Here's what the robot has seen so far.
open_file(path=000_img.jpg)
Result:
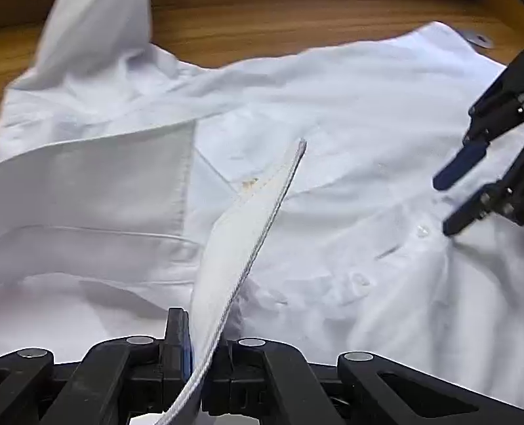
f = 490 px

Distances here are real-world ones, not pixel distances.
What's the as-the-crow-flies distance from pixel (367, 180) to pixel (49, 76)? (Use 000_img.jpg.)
Approximately 28.0 cm
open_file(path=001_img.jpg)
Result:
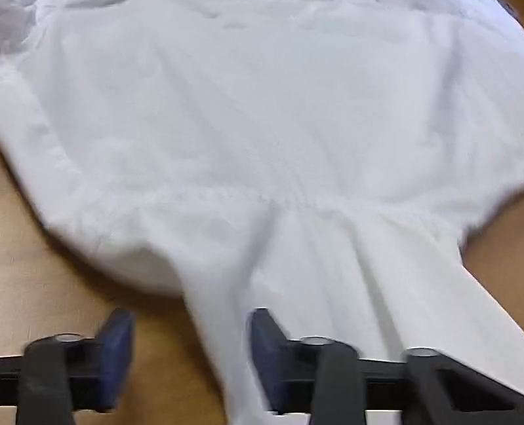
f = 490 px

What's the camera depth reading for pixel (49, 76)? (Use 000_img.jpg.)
Approximately 38.4 cm
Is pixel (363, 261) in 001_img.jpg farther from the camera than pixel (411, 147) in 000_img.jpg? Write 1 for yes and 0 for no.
0
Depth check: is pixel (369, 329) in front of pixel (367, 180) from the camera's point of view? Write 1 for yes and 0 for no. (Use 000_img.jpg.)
1
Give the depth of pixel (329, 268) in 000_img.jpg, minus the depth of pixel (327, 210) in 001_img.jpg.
6.4 cm
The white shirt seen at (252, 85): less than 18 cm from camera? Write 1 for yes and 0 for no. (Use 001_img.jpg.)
0
